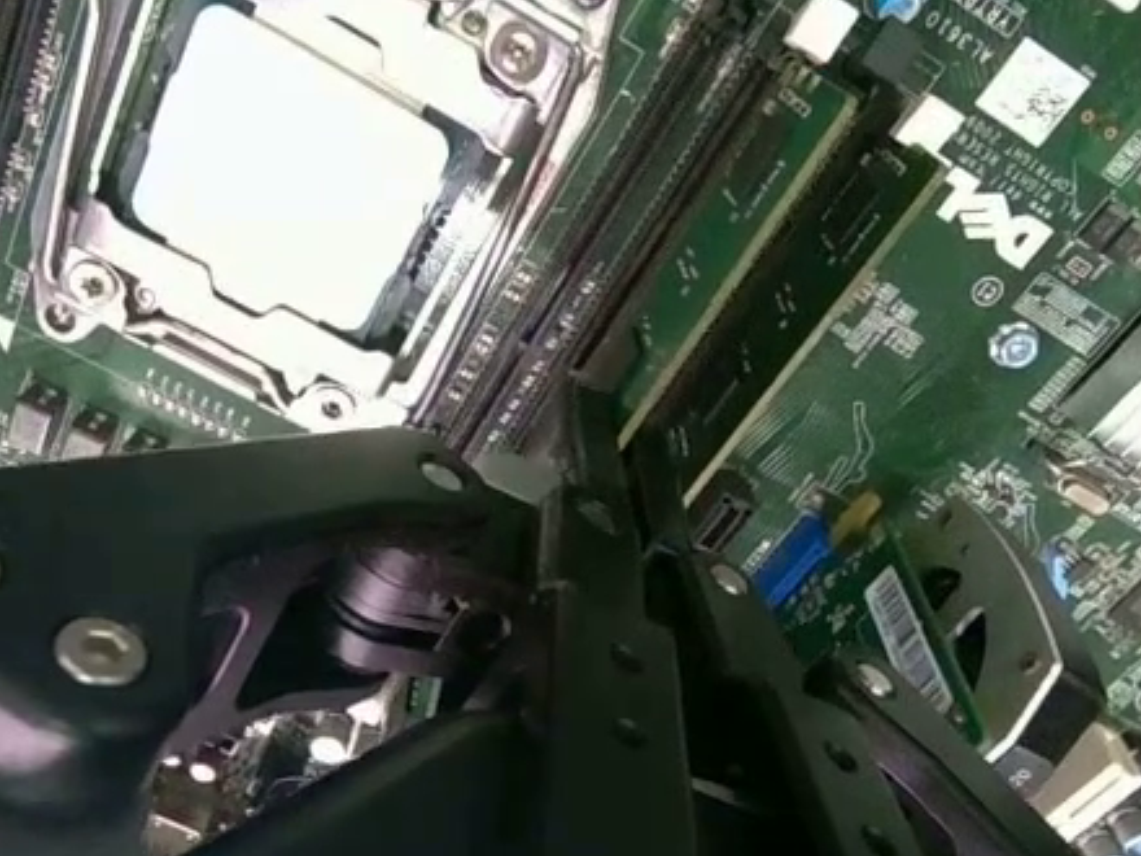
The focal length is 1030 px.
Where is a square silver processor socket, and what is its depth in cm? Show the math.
Pixel: (328, 120)
Edge pixels: (71, 98), (540, 211)
Apparent size = √((540 - 71)² + (211 - 98)²) = 482 px
Physical size ≈ 7.8 cm
Distance from the camera = focal length · physical size / apparent size = 1030 · 7.8 / 482 = 16.7 cm
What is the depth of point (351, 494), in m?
0.104
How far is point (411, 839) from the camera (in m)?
0.072
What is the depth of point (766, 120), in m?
0.158
